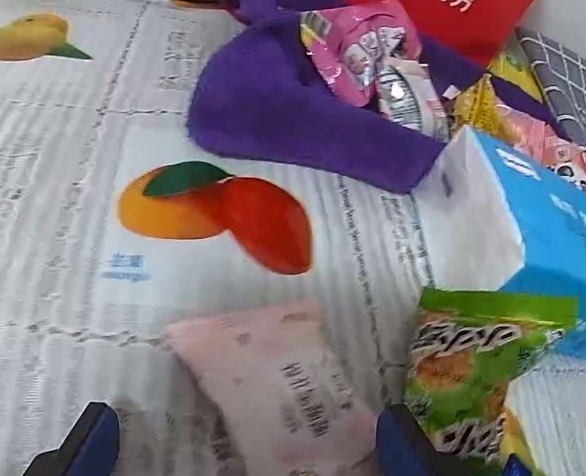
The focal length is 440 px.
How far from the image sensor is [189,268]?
0.508 feet

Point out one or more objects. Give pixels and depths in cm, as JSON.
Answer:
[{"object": "pale pink flat snack sachet", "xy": [281, 415], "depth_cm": 11.8}, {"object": "green crinkled snack bag", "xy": [473, 372], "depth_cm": 12.8}]

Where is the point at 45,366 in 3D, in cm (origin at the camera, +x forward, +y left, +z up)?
(11.2, 7.4, -3.7)

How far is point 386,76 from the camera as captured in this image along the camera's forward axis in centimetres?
25.3

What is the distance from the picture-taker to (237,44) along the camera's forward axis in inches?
8.09

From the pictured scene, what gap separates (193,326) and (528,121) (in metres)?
0.33

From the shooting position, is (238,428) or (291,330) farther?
(291,330)

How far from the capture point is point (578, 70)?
47.2 cm

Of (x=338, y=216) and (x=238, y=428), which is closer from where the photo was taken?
(x=238, y=428)

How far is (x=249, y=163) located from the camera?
0.674 ft

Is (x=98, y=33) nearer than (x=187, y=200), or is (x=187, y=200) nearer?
(x=187, y=200)

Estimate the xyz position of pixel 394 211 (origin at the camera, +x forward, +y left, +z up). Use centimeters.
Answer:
(22.7, -5.3, 1.5)

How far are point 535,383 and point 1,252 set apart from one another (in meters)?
0.25

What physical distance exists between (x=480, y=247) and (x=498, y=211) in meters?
0.02

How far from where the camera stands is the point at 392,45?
0.862ft

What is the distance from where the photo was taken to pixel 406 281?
0.20 meters

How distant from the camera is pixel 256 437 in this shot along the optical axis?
0.374ft

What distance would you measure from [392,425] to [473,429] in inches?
1.64
